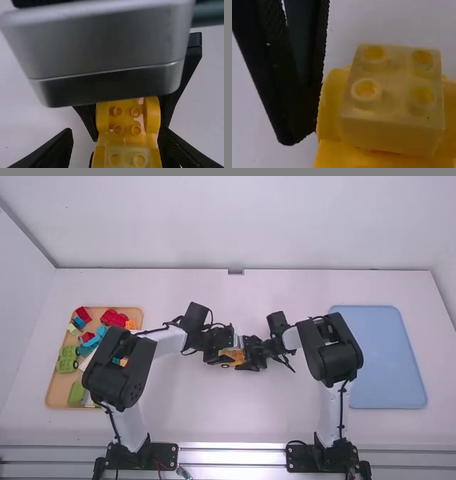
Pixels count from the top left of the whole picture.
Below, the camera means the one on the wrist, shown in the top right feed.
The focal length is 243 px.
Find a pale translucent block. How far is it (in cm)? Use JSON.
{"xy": [393, 101], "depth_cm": 7.8}
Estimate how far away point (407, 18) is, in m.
0.162
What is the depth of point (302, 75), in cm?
6.4
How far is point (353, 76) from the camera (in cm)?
8.1
